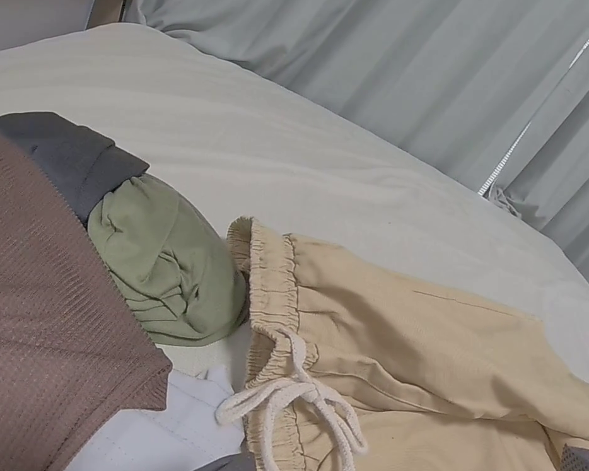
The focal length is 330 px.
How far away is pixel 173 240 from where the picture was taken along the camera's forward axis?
0.734 feet

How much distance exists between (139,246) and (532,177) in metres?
1.45

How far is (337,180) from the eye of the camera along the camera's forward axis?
0.54 m

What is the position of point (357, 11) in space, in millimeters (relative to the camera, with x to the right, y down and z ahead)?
(152, -716, 948)

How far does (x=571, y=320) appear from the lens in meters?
0.52

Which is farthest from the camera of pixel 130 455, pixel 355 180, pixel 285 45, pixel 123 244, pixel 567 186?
pixel 567 186

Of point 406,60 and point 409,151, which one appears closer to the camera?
point 406,60

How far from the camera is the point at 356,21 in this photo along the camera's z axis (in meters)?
0.96

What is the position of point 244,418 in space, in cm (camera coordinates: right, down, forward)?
(-3.2, 9.6, 16.5)

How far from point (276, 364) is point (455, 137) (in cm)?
121.0

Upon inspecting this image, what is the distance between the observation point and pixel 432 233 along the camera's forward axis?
0.54m

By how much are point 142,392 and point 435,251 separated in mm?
450

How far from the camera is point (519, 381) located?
0.18m

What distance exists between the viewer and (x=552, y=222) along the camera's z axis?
1.27 meters

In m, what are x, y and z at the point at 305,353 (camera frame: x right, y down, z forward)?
(0.004, 0.062, 0.170)

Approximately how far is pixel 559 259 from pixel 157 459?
4.641ft

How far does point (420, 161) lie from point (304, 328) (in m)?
1.09

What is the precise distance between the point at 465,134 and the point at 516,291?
81.7 centimetres

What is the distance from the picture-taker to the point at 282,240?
23.7 centimetres

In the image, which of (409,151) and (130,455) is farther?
(409,151)

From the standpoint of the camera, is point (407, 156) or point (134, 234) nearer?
point (134, 234)

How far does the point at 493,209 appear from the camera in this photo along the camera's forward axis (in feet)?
3.55

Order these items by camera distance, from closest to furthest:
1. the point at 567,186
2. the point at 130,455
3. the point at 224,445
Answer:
the point at 130,455, the point at 224,445, the point at 567,186
